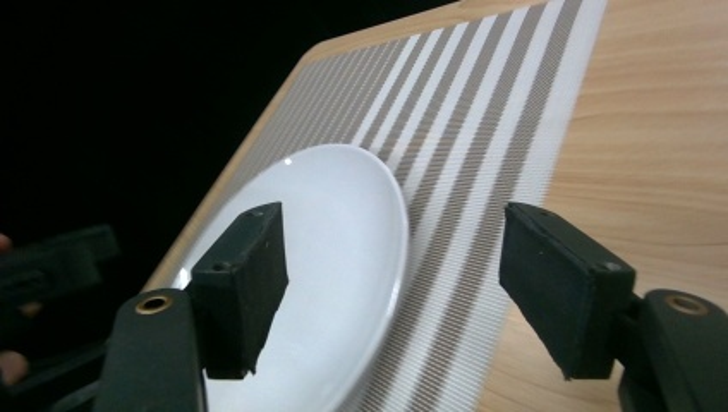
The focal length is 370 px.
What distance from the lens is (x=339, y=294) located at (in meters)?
0.210

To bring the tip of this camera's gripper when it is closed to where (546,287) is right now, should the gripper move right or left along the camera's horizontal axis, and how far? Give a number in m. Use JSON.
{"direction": "right", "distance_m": 0.031}

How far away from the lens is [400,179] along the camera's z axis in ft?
0.765

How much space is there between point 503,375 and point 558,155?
0.343 ft

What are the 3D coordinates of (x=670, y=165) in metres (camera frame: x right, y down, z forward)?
(0.122, -0.016, 0.147)

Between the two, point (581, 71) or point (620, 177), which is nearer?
point (620, 177)

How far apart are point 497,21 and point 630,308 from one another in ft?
0.826

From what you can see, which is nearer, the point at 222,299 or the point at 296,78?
the point at 222,299

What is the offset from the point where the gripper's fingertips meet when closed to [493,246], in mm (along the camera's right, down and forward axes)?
(51, 12, 60)

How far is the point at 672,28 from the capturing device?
0.596 ft

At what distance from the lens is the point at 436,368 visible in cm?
15.7

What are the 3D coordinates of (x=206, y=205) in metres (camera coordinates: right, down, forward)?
(-0.158, 0.000, 0.377)

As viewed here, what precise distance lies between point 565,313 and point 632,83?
157 mm

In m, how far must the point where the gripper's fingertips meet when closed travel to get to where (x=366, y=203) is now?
0.124

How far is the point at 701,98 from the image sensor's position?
15.5 centimetres

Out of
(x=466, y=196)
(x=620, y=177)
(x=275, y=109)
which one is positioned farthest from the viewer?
(x=275, y=109)

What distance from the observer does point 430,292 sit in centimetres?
17.8

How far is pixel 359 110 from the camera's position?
0.305 m

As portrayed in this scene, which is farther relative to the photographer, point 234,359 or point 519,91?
point 519,91

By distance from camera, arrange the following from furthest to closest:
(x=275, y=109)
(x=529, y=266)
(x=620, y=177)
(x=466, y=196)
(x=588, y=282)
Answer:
1. (x=275, y=109)
2. (x=466, y=196)
3. (x=620, y=177)
4. (x=529, y=266)
5. (x=588, y=282)

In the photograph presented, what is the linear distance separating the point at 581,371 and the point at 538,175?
0.124m

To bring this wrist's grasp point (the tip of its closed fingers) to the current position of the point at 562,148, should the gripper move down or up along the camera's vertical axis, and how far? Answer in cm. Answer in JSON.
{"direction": "up", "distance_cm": 3.4}

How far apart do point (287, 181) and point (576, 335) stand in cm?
24.1

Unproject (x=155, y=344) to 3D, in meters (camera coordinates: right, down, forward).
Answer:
(-0.032, 0.022, 0.058)

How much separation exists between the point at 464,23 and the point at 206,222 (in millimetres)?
285

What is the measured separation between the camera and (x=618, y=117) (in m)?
0.171

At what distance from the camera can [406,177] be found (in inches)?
9.10
